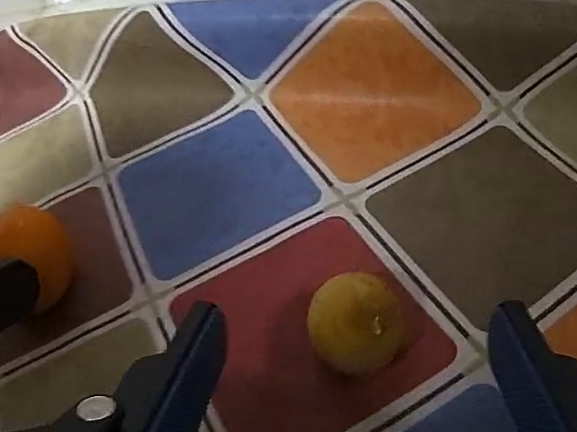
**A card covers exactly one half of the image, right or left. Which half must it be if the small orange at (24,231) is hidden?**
left

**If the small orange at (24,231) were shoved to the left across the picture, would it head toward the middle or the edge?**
the edge

